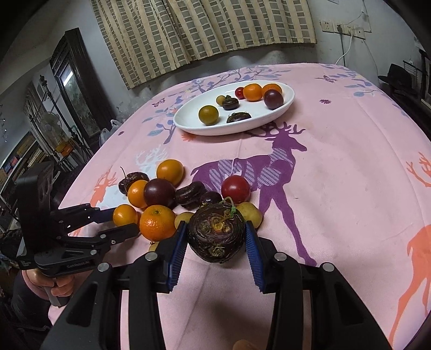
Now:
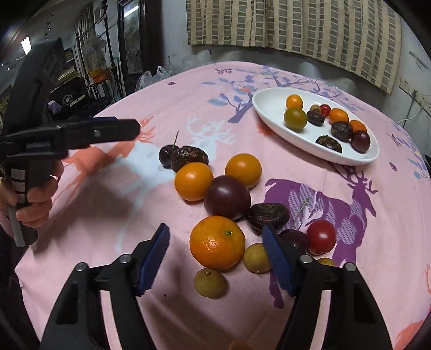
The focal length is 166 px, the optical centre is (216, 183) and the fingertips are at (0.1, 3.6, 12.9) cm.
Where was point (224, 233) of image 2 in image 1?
[153, 213]
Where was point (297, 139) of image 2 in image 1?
[209, 129]
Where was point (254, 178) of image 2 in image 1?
[177, 173]
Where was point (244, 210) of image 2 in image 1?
[172, 196]
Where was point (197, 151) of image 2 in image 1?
[136, 173]
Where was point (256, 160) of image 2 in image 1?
[175, 161]
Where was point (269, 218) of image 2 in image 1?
[185, 193]
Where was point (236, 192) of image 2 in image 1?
[160, 187]
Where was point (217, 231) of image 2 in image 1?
[149, 213]
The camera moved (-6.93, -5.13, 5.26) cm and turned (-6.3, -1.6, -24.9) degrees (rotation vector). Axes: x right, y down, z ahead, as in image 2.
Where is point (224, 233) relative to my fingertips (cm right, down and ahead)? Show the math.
Same point in image 1: (153, 213)
Lens distortion: too large to triangulate
Depth by eye ≈ 11.3 cm
Right of the camera = (x − centre x) × depth ÷ focal length = (224 − 216) × 11.3 ÷ 166 = 0.5 cm
Down from the camera = (y − centre y) × depth ÷ focal length = (233 − 183) × 11.3 ÷ 166 = 3.4 cm
Offset = (right, down, depth) − fingertips = (0.5, 3.4, 11.3) − (0.1, 3.6, 12.9) = (0.4, -0.2, -1.6) cm
Is that point where the fingertips would close? yes
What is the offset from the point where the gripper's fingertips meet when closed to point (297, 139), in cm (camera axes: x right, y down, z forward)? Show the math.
Same point in image 1: (209, 129)
Lens distortion: too large to triangulate
Depth by eye ≈ 18.2 cm
Right of the camera ≈ 10.0 cm
Down from the camera ≈ -5.5 cm
Offset = (right, down, depth) − fingertips = (10.0, -5.5, 18.2) − (0.1, 3.6, 12.9) = (9.9, -9.1, 5.3) cm
Is that point where the fingertips would close? no
